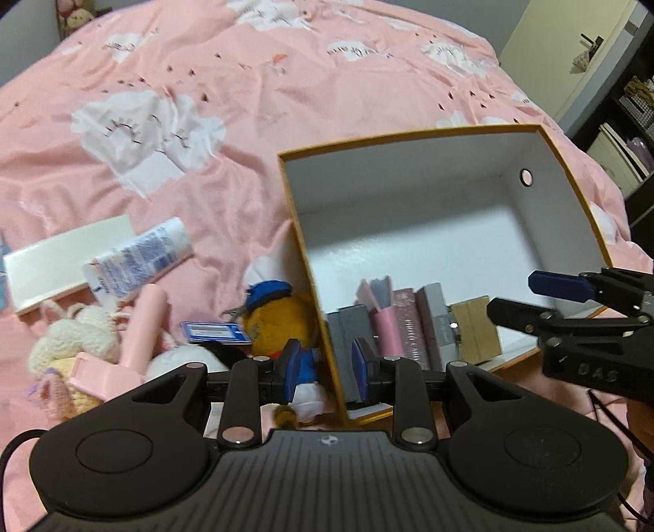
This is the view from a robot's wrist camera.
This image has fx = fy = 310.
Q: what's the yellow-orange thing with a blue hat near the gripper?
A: It looks like a stuffed toy.
Q: Guess how far the pink bedspread near (229, 135) is from the lens. Report lengths in millimetres. Roughly is fine. Format: JSON
A: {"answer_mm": 358}
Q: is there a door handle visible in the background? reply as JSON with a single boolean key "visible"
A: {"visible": true}
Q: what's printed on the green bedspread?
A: it's pink, with white smiling clouds
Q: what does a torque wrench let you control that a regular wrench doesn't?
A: how tightly a fastener is turned
